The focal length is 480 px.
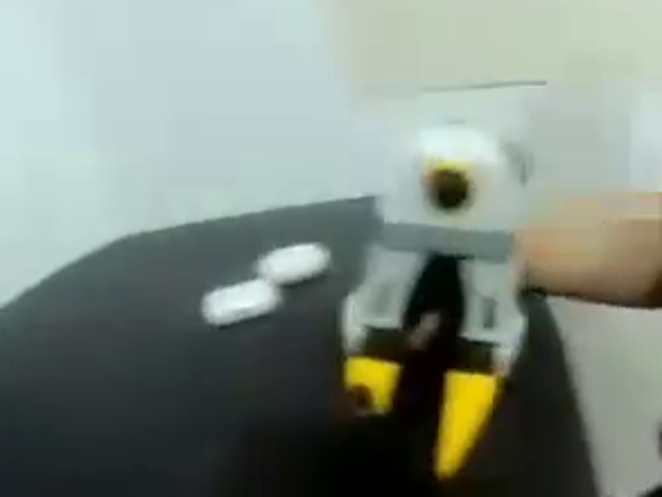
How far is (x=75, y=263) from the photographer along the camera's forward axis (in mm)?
754

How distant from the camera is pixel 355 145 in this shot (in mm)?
751

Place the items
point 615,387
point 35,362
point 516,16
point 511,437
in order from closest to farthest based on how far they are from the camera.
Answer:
point 511,437, point 35,362, point 516,16, point 615,387

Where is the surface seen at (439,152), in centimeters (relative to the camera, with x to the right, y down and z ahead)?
(5.6, -5.0, 23.9)

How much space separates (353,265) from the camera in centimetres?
46.0

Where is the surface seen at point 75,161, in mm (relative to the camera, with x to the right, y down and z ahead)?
(-470, -175, 795)

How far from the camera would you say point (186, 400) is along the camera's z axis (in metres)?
0.281

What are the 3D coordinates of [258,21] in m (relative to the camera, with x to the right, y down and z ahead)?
(-0.109, -0.372, 0.711)

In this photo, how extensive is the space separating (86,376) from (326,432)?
0.218m

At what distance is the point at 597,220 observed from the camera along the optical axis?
32.6 centimetres

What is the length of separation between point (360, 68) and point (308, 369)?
1.796 feet

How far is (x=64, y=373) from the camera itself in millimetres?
347

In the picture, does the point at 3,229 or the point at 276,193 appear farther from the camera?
the point at 276,193

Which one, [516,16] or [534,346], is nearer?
[534,346]

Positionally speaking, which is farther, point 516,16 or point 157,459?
point 516,16

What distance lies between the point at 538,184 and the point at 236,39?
21.03 inches

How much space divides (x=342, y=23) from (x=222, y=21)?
0.655ft

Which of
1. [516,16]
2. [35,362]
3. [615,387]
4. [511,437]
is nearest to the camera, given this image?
[511,437]

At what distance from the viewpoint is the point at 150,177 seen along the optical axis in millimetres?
849

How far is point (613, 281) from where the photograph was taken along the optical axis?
0.319 m

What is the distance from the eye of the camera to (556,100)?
0.651 meters

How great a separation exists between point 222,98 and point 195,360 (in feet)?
1.833

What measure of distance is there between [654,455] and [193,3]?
4.095ft
